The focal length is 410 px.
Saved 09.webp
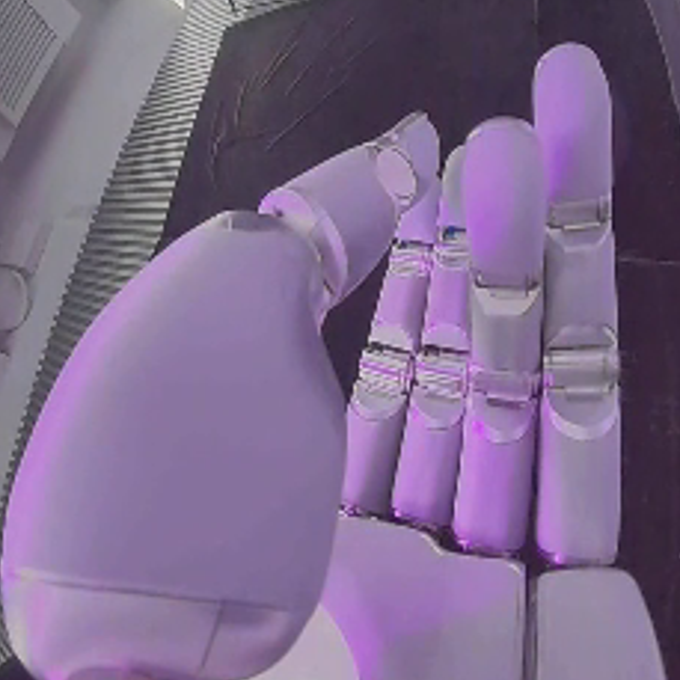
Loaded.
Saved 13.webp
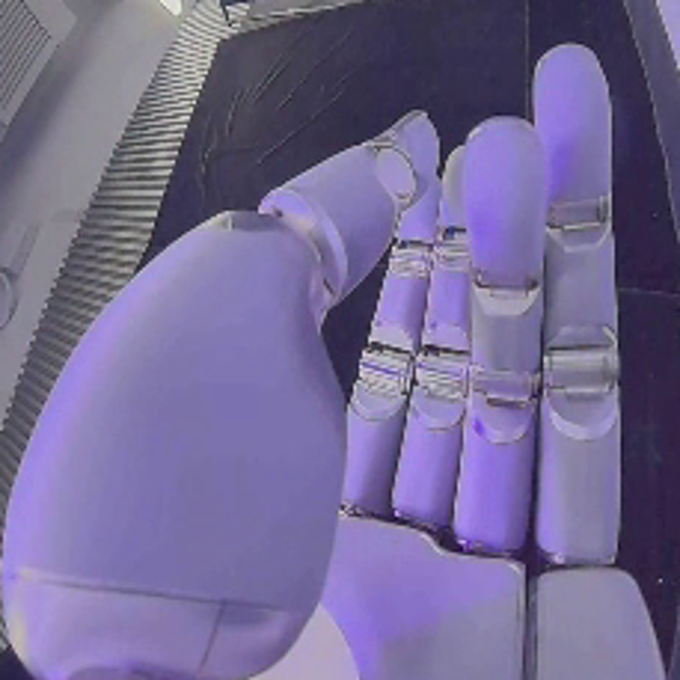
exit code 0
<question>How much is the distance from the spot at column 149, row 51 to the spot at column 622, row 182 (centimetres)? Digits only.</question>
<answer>190.6</answer>
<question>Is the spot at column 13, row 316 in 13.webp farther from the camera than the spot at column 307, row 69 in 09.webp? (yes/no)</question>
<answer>yes</answer>
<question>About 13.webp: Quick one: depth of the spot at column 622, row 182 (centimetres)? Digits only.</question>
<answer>72.3</answer>
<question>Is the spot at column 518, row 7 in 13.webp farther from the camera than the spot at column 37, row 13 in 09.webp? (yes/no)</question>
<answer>no</answer>
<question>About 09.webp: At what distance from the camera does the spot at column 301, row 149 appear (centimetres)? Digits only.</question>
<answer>97.6</answer>
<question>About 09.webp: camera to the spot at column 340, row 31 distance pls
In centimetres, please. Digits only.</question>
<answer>105.2</answer>
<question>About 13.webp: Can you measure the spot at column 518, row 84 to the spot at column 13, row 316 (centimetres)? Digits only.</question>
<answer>175.8</answer>
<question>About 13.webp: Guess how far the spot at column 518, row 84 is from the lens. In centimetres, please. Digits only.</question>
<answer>84.4</answer>
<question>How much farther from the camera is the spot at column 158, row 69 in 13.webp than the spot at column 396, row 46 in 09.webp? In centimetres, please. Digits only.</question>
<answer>47.1</answer>
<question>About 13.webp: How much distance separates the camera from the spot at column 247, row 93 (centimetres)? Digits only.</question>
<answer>114.2</answer>
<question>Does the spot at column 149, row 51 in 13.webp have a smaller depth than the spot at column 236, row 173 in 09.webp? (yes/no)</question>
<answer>no</answer>
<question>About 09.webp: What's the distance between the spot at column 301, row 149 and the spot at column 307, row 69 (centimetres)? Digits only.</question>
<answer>24.8</answer>
